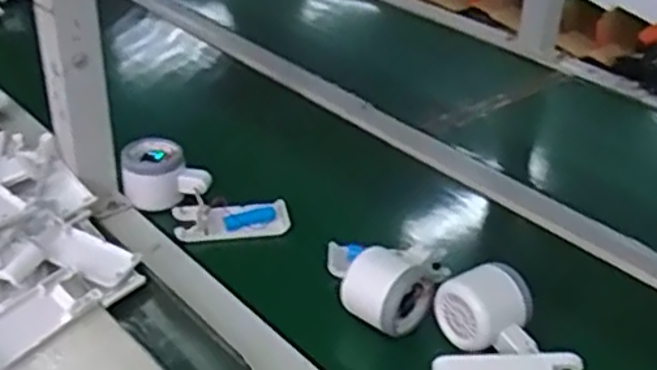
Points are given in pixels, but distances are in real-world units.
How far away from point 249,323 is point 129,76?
0.752 m

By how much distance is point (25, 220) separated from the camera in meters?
0.663

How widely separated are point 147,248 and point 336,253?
0.169 metres

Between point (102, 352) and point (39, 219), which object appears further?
point (39, 219)

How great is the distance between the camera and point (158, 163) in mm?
758

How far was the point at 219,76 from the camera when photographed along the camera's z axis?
1.372 metres

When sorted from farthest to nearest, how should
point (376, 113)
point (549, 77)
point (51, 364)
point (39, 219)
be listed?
point (549, 77) > point (376, 113) > point (39, 219) > point (51, 364)

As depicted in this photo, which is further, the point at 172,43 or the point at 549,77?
the point at 172,43

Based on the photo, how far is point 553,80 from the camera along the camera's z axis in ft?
3.700

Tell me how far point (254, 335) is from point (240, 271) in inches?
3.60

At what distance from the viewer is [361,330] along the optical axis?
0.650 meters

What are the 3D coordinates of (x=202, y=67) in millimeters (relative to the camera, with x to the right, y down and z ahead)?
(-213, -200, 1351)

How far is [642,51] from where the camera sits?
43.79 inches

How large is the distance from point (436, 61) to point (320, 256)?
1110mm

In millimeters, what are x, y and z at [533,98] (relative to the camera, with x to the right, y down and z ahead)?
(288, -122, 1128)

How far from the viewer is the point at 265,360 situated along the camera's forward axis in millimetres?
600

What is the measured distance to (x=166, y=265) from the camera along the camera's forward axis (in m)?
0.696

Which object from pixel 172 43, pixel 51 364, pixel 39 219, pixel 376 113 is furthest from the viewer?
pixel 172 43

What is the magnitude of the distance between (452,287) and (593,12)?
0.728 meters

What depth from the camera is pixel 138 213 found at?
75.6cm

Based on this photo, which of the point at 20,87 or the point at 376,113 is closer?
the point at 376,113

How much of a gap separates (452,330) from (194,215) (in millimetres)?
268

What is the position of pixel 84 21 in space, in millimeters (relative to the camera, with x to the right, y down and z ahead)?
(-212, -142, 690)
